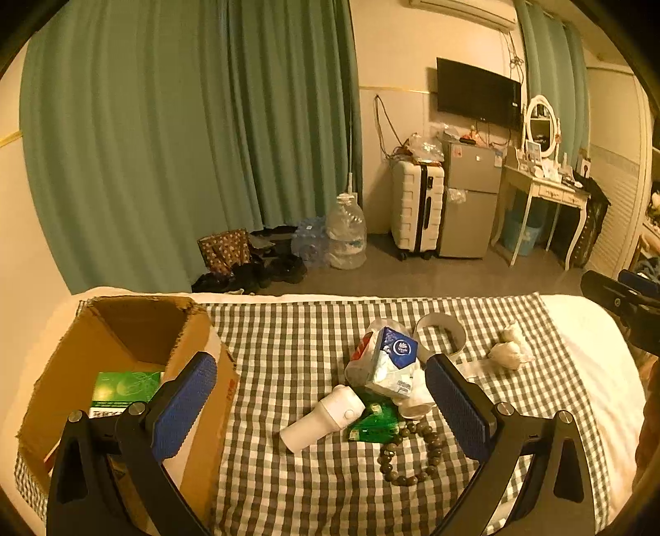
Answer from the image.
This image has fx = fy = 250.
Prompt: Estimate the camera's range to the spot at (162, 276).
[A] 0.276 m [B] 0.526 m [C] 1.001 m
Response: C

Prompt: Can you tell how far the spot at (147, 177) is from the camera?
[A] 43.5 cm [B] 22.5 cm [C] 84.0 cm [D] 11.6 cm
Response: C

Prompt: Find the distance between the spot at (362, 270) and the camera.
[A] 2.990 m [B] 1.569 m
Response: B

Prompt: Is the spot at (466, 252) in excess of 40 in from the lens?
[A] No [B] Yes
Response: B

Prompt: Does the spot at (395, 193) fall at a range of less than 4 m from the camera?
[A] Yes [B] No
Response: A

